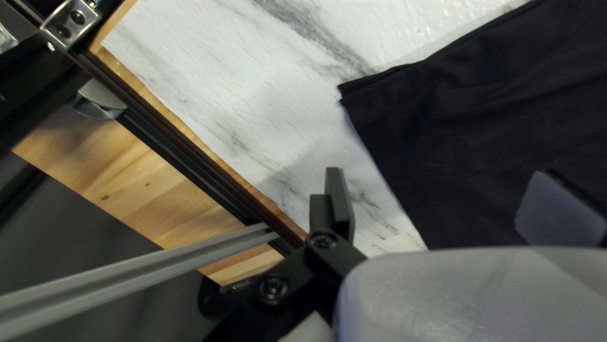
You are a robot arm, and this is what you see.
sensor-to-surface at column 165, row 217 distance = 373 mm.
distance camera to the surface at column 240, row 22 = 220 mm.
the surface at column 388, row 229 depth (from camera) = 345 mm.
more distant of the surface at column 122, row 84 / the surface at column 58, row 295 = The surface at column 122, row 84.
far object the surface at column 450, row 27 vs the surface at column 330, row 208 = The surface at column 450, row 27.
